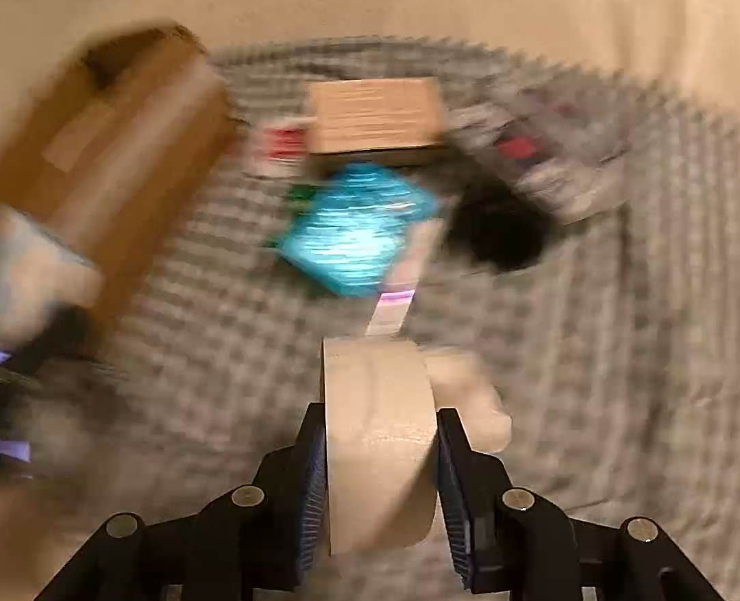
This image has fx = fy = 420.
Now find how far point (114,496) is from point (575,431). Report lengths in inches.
About 13.8 in apart.
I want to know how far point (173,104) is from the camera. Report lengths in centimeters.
About 29.5 cm from the camera.
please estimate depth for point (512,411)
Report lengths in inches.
It's roughly 9.1 in from the lens.
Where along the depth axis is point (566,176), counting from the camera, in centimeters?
Looks like 24.8 cm.
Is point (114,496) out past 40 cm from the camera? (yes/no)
no
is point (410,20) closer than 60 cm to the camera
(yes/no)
yes
